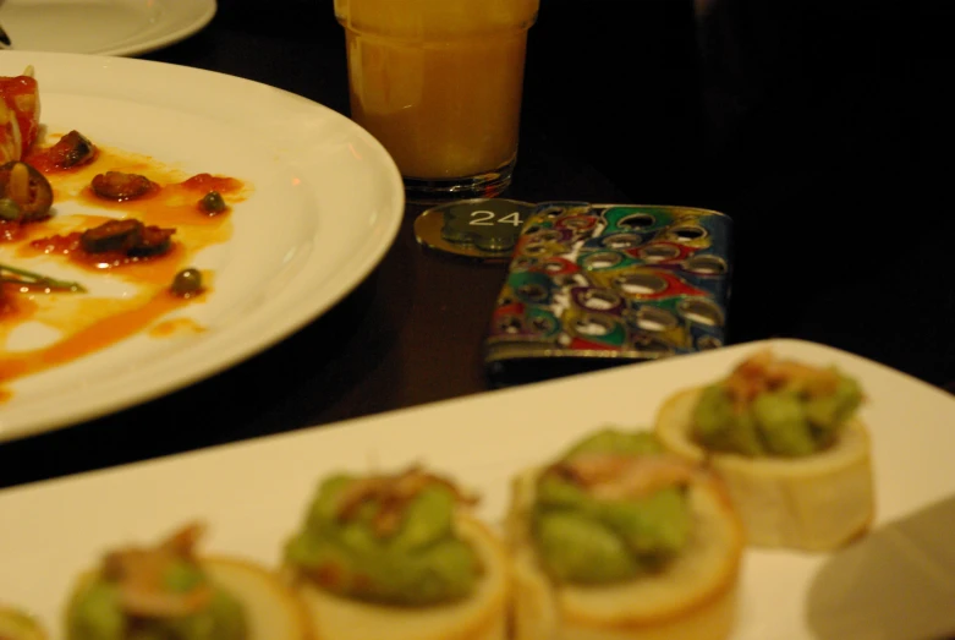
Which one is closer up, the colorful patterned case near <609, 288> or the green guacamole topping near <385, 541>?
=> The green guacamole topping is in front.
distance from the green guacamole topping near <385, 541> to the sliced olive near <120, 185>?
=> About 25.9 cm, straight-line.
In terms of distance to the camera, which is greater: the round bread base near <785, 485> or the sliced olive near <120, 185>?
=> I'd go with the sliced olive.
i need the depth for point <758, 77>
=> It's about 66.3 cm away.
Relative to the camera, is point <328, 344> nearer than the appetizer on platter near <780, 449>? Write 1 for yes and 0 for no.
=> 0
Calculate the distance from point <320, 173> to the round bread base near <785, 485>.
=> Best guess: 21.3 cm.
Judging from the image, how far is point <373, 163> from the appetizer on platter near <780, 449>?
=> Best guess: 19.0 cm.
